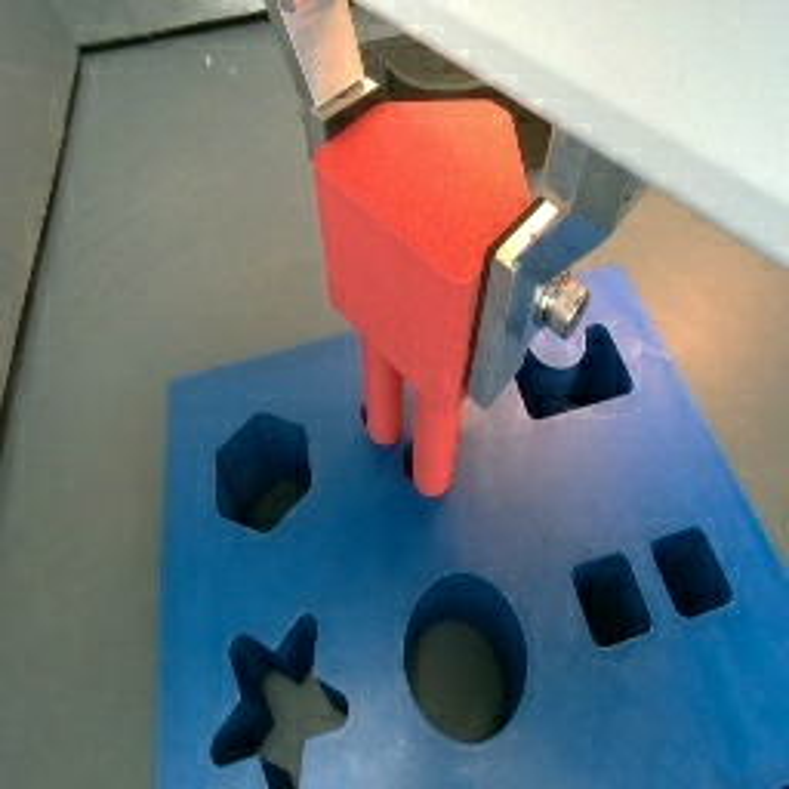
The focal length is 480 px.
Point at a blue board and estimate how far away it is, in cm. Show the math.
Position in the image: (630, 593)
Edges: (167, 528), (759, 528)
Size in pixels = 759 - 167 = 592 px
Physical size ≈ 23.1 cm
Distance from the camera = focal length * physical size / size in pixels = 480 * 23.1 / 592 = 18.7 cm
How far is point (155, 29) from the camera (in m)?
0.461
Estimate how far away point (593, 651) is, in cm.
16.7
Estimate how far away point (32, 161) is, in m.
0.348
